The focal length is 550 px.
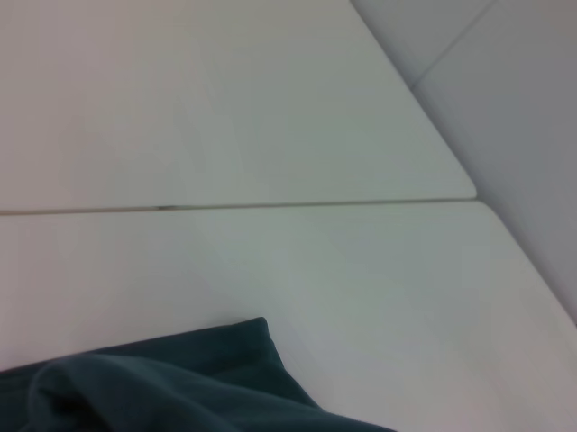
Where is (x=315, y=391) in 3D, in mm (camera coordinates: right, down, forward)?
(22, 114, 364)

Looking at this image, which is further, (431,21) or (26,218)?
(431,21)

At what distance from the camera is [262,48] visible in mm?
606

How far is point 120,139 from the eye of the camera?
39.9 centimetres

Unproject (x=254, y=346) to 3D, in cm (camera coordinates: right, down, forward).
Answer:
(-1.8, 8.2, 35.6)

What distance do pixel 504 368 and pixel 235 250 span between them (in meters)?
0.28

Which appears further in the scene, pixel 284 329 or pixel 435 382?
pixel 435 382

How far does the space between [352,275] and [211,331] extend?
0.16 meters

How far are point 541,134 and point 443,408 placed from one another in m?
0.39

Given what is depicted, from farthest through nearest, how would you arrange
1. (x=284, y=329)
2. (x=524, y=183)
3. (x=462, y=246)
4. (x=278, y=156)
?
(x=524, y=183) > (x=462, y=246) > (x=278, y=156) > (x=284, y=329)

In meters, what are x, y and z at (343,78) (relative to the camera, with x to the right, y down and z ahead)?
(0.075, -0.174, 0.679)

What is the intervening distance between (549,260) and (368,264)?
312 millimetres

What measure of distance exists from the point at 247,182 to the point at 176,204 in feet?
0.26

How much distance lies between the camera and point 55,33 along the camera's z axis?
1.398 ft

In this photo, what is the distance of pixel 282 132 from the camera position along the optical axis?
0.53m

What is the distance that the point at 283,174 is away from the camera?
48.8 centimetres

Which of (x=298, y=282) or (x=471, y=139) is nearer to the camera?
(x=298, y=282)

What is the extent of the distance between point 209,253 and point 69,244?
0.309 ft

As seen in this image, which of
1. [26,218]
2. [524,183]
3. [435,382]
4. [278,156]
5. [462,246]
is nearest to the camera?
[26,218]

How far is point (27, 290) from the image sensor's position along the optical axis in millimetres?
294

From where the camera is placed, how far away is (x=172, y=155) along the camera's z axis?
42.1 cm

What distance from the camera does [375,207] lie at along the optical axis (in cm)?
54.5

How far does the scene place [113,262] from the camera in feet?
1.10
